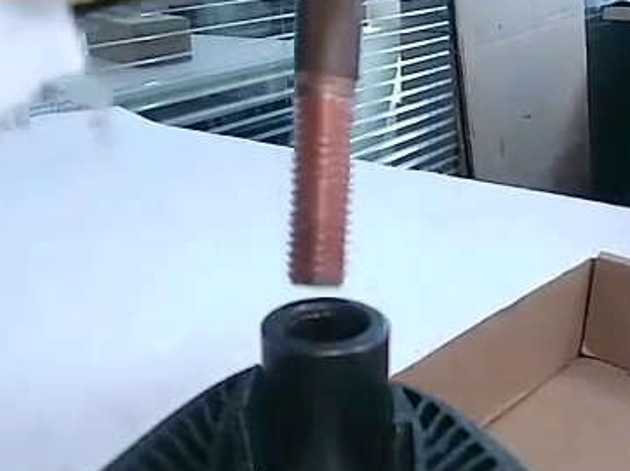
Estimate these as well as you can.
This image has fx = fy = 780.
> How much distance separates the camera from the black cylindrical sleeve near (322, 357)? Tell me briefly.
That's 106 mm.
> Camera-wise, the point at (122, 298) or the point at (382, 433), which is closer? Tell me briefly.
The point at (382, 433), I think.
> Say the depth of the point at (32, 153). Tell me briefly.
I'd say 645 mm.
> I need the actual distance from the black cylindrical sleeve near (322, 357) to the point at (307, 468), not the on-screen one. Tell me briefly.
18 mm or so.
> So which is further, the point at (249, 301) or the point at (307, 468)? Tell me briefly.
The point at (249, 301) is further.
